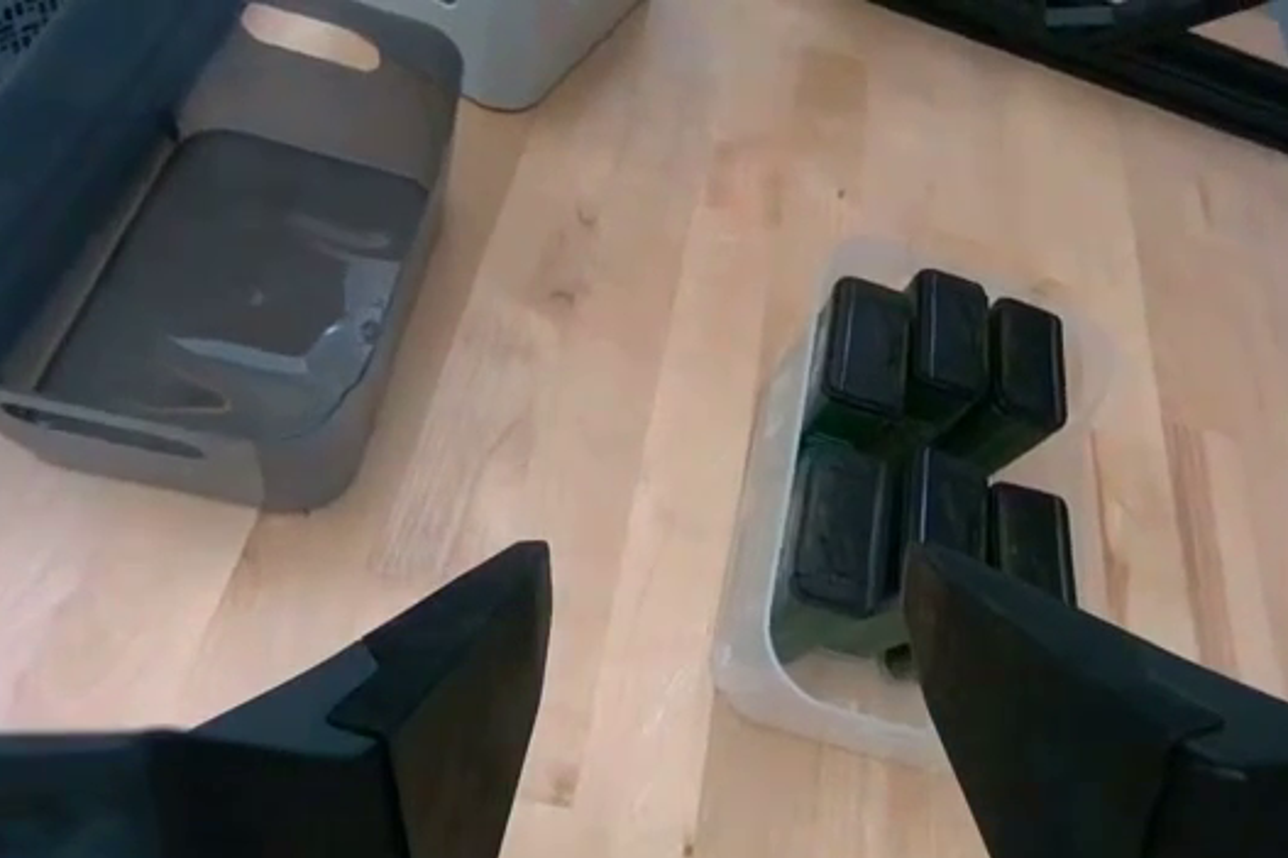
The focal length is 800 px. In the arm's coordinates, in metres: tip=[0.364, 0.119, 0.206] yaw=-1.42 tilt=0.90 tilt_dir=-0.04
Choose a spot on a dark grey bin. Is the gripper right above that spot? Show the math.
Dark grey bin: at (150, 255)
Spot straight below the gripper: (557, 782)
Offset right in the picture ≈ -0.188 m
Offset up in the picture ≈ 0.202 m
Picture right, in the arm's axes = (cos(yaw), sin(yaw)) = (cos(-1.42), sin(-1.42)) = (0.150, -0.989)
Picture up, in the arm's axes = (-sin(yaw), cos(yaw)) = (0.989, 0.150)
Move = offset right · picture right + offset up · picture up = -0.188 · (0.150, -0.989) + 0.202 · (0.989, 0.150) = (0.172, 0.216) m
Target = tip + move = (0.364, 0.119) + (0.172, 0.216) = (0.536, 0.335) m
Length of the move = √(0.172² + 0.216²) = 0.276 m
Lined up (within 0.02 m)? 0.276 ≥ 0.02, so no
